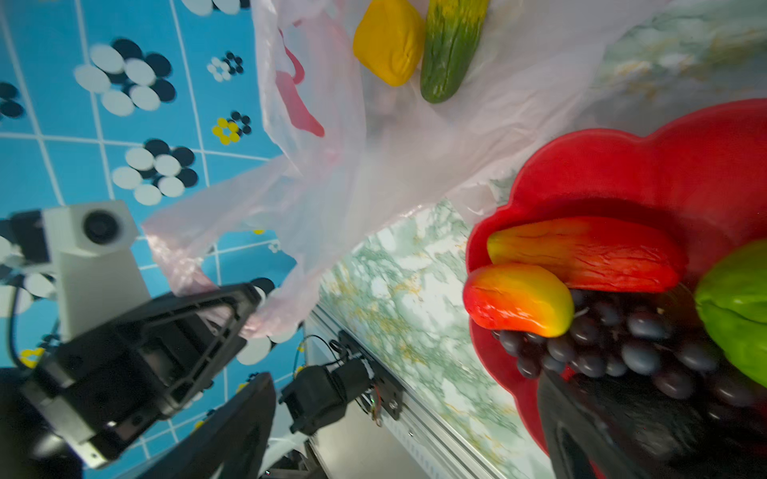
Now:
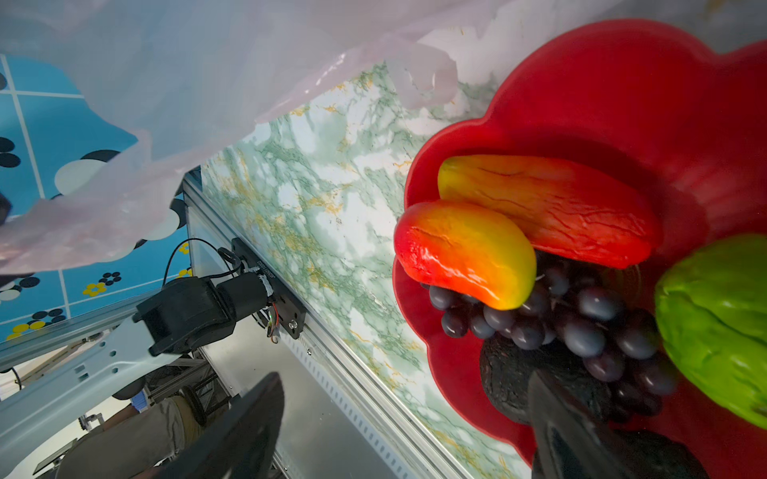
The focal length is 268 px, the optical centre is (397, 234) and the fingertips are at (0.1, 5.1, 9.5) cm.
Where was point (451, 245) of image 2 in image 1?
[501, 293]
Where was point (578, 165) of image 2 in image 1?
[593, 217]
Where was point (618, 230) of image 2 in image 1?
[635, 260]
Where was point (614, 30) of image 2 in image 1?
[571, 138]
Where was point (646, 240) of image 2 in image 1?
[665, 263]
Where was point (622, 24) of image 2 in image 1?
[573, 134]
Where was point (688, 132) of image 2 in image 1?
[666, 178]
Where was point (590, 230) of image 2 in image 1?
[612, 265]
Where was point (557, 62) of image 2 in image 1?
[546, 161]
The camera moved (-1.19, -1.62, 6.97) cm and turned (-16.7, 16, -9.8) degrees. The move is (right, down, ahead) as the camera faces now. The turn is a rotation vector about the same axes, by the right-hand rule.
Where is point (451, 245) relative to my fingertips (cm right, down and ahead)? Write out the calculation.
Match in image 1: (501, 293)
Lens distortion: small
With the camera's turn undone = (501, 293) rotated by (16.7, -16, 9.8) degrees = (416, 222)
Parallax in x = 416 - 451 = -35 px
Pixels from centre = 416 - 397 = 19 px
Depth = (focal length × move right - pixels from centre × move ahead) / parallax = (268 × (-1.19) - 19 × 6.97) / (-35) = (-318.92 - 132.43) / (-35) = -451.35 / (-35) = 12.9 cm
Right of the camera = (x - centre x) × depth / focal length = (451 - 397) × 12.9 / 268 = 2.6 cm
Down from the camera = (y - centre y) × depth / focal length = (245 - 234) × 12.9 / 268 = 0.5 cm
Offset = (right, down, depth) - fingertips = (2.6, 0.5, 12.9) - (0.1, 5.1, 9.5) = (2.5, -4.6, 3.4) cm
Would closing now pinch that exact spot? no
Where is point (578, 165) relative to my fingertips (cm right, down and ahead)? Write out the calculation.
Match in image 1: (593, 217)
Lens distortion: small
With the camera's turn undone = (593, 217) rotated by (16.7, -16, 9.8) degrees = (507, 168)
Parallax in x = 507 - 578 = -71 px
Pixels from centre = 507 - 397 = 110 px
Depth = (focal length × move right - pixels from centre × move ahead) / parallax = (268 × (-1.19) - 110 × 6.97) / (-71) = (-318.92 - 766.7) / (-71) = -1085.62 / (-71) = 15.3 cm
Right of the camera ≈ 10.2 cm
Down from the camera ≈ -3.7 cm
Offset = (right, down, depth) - fingertips = (10.2, -3.7, 15.3) - (0.1, 5.1, 9.5) = (10.1, -8.8, 5.8) cm
Would closing now pinch that exact spot? no
